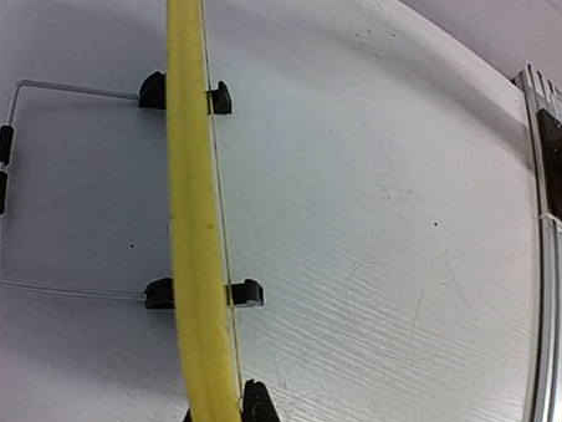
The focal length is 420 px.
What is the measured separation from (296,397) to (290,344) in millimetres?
37

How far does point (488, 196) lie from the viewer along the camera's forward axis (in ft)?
1.425

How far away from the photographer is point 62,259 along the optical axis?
0.240 meters

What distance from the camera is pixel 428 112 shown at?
0.456 m

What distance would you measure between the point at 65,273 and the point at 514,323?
395 mm

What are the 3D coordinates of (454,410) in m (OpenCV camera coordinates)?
(0.144, 0.162, 0.303)

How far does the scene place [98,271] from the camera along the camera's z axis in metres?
0.247

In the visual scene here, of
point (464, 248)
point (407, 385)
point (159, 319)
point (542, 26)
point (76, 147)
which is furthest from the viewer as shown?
point (542, 26)

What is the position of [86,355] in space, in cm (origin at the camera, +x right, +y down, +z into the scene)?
(-11.2, 8.7, 22.2)

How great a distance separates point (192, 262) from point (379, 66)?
46.1cm

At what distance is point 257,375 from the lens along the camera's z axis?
0.849ft

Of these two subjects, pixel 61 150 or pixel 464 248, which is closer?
pixel 61 150

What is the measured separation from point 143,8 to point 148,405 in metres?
0.345

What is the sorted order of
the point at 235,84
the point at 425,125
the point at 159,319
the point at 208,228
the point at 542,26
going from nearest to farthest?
the point at 208,228
the point at 159,319
the point at 235,84
the point at 425,125
the point at 542,26

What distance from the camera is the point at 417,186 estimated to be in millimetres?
393

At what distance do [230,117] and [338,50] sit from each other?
178mm

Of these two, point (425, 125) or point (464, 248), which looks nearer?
point (464, 248)

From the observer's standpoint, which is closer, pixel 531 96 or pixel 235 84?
pixel 235 84

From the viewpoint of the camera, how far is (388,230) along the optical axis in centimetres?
35.4

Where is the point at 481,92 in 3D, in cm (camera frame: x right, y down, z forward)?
(28.6, -16.0, 53.6)

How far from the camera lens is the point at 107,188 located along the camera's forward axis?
0.272 meters

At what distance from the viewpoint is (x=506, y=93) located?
572mm

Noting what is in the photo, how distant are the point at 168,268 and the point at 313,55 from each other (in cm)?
27.4
